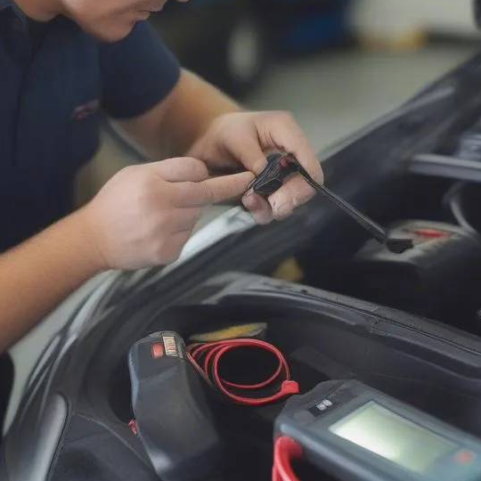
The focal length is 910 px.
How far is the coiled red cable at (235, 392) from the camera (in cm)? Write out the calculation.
Endpoints: (192, 364), (289, 365)
Physical size ≈ 9.1 cm
Size in pixels = √((289 − 192)² + (365 − 364)²) = 97 px
Depth = focal length × physical size ÷ size in pixels = 910 × 9.1 ÷ 97 = 85.4 cm
